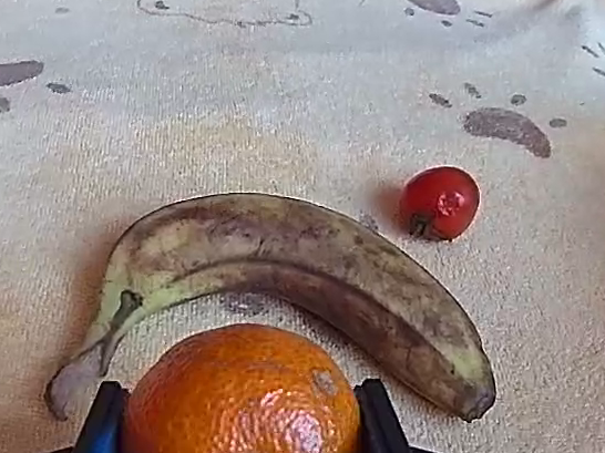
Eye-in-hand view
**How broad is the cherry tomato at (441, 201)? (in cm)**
2.9 centimetres.

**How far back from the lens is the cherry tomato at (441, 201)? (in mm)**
234 millimetres.

